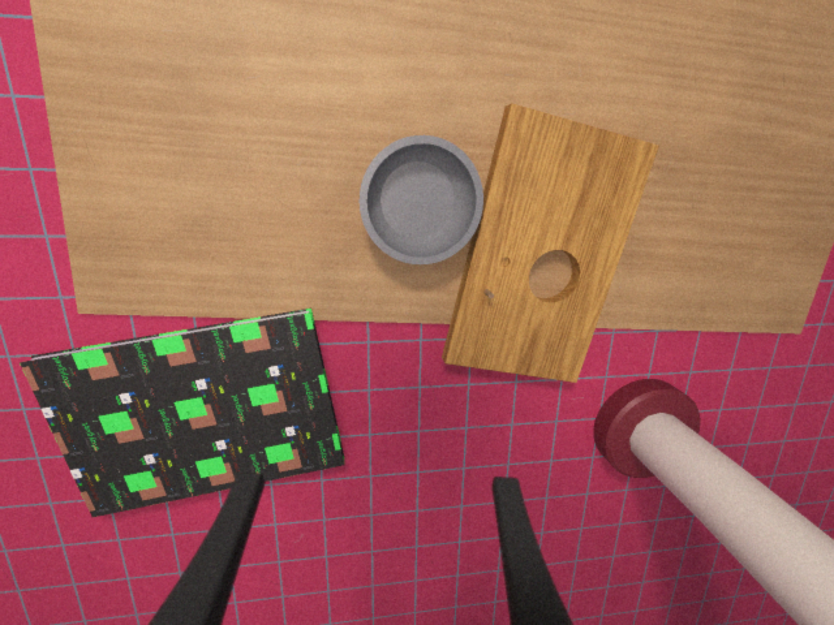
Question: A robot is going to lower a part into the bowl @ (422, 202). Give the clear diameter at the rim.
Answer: 7.2 cm

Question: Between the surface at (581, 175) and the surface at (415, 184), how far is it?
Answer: 11.8 cm

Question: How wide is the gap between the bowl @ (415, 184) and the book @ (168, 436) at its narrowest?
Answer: 6.9 cm

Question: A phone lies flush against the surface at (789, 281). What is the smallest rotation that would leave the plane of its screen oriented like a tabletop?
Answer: 0 degrees

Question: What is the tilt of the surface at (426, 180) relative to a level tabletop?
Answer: 0 degrees

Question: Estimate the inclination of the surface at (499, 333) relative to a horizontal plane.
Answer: 0 degrees

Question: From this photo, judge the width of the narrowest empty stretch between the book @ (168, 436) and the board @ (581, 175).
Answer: 9.1 cm

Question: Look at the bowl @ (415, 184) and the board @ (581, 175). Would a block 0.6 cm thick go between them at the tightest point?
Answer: yes

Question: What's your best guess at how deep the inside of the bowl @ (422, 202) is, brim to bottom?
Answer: 2.1 cm

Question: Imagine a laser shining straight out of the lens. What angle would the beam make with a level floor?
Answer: 70 degrees

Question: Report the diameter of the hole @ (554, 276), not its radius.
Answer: 4.1 cm

